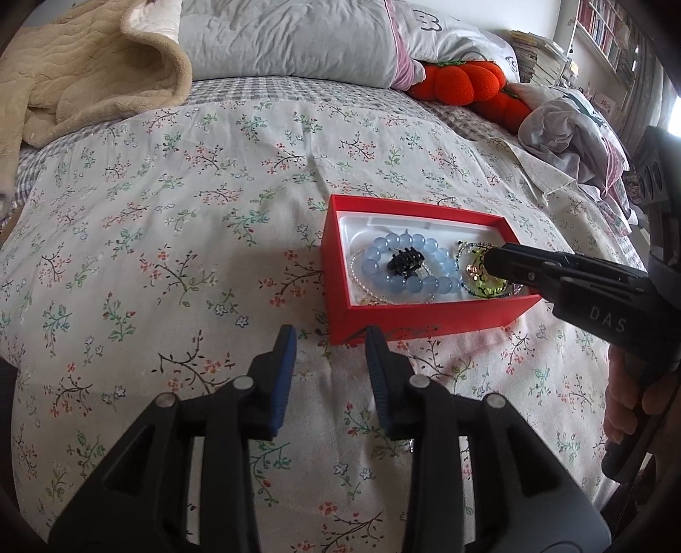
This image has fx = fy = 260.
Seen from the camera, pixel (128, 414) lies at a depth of 11.5 centimetres.
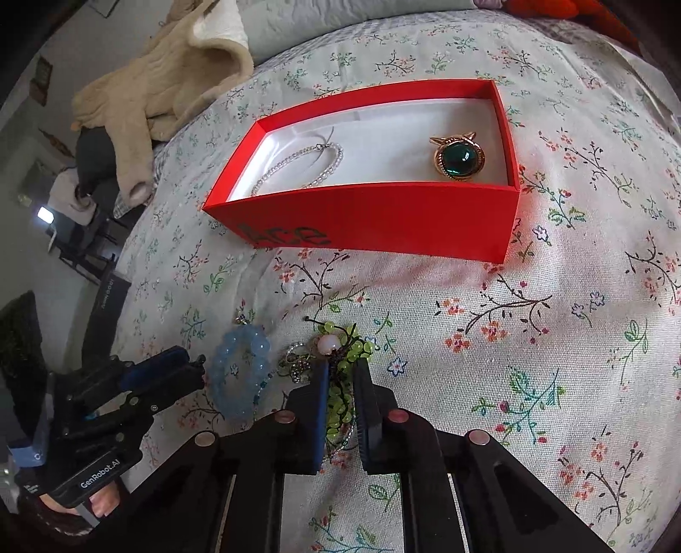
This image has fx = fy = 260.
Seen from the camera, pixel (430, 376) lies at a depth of 11.2 centimetres.
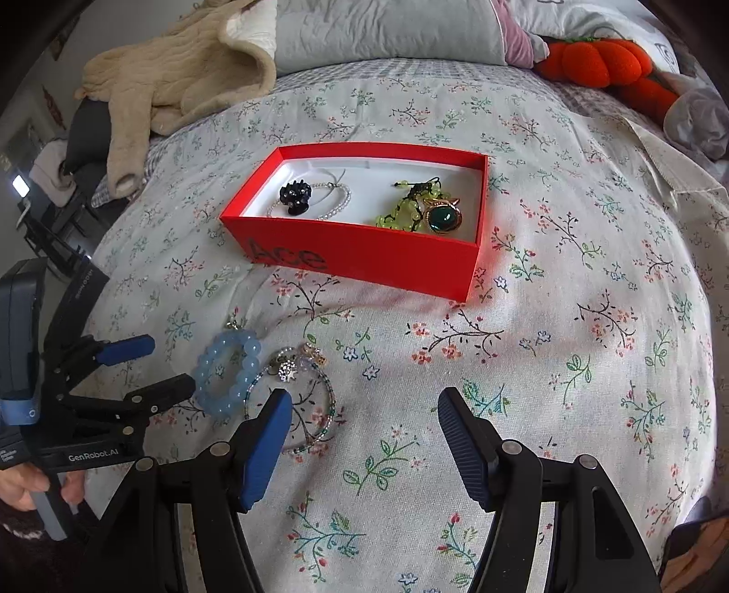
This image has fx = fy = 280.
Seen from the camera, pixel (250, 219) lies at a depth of 16.8 centimetres.
